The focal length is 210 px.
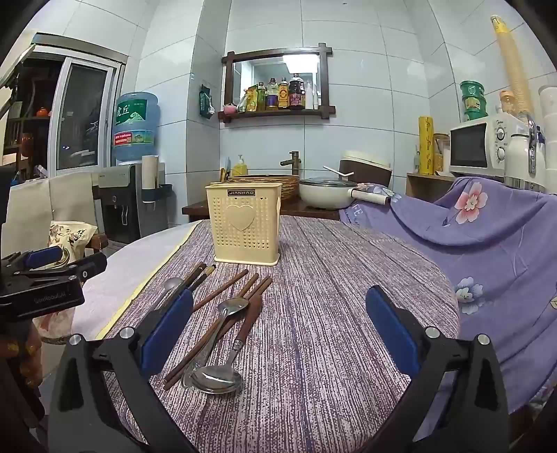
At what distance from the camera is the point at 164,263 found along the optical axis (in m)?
0.409

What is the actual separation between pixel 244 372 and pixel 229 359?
24 millimetres

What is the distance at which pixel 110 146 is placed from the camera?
3.163ft

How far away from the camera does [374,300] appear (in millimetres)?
97

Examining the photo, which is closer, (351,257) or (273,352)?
(273,352)

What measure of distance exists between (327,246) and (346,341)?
0.320 meters

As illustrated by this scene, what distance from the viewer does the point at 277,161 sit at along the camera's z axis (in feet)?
4.480

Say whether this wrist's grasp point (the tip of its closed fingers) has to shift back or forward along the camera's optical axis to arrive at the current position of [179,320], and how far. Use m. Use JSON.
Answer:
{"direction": "back", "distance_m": 0.044}

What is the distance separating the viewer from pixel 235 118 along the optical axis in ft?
4.325

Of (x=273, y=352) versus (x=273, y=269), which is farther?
(x=273, y=269)

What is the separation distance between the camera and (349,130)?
4.011 ft

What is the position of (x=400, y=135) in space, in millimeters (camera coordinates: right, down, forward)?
(803, -590, 1156)

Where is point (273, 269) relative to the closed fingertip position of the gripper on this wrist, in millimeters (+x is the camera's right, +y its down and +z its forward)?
(-10, 47, 272)

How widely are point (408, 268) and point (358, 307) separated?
188 mm

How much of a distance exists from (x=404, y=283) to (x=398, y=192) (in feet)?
3.741

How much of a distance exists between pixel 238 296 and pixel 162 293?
0.129 metres

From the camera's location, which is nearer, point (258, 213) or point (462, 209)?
point (258, 213)

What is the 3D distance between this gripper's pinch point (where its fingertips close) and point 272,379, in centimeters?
11.6

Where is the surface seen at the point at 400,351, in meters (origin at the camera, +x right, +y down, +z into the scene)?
(0.050, 0.051, 0.065)

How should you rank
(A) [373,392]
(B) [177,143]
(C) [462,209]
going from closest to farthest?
1. (A) [373,392]
2. (C) [462,209]
3. (B) [177,143]

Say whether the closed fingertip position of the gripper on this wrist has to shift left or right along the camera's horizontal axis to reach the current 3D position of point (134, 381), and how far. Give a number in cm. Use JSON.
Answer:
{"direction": "left", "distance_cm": 4.4}

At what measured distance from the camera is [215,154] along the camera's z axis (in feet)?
4.484

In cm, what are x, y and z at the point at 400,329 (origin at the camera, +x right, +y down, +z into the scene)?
(5.0, 4.3, 7.0)

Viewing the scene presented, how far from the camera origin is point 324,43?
105.2cm

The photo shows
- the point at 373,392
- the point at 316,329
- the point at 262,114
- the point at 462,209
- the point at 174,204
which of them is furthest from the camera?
the point at 262,114

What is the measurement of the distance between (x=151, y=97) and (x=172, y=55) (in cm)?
36.5

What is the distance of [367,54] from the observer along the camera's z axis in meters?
1.036
